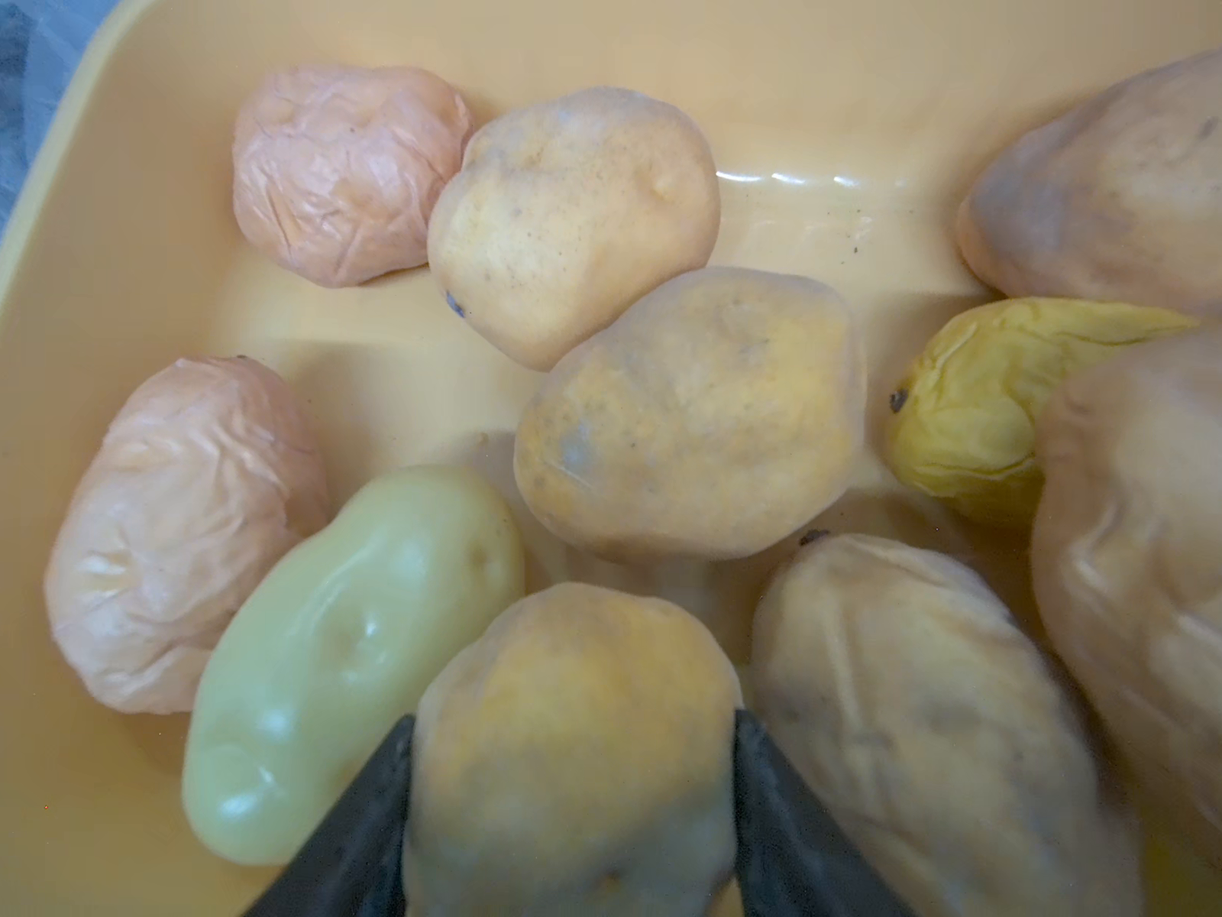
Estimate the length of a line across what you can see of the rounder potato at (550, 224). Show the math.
Real span ≈ 8.4 cm
Edges: (445, 295), (696, 126)
Apparent span = √((696 - 445)² + (295 - 126)²) = 303 px
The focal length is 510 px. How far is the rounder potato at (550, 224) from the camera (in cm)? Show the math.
Depth = focal length × real span / apparent span = 510 × 8.4 / 303 = 14.1 cm
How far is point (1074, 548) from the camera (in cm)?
9.2
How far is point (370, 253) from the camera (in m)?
0.166
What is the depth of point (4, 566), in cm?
12.9
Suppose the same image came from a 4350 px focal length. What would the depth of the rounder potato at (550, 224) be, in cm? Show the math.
Depth = focal length × real span / apparent span = 4350 × 8.4 / 303 = 120.6 cm
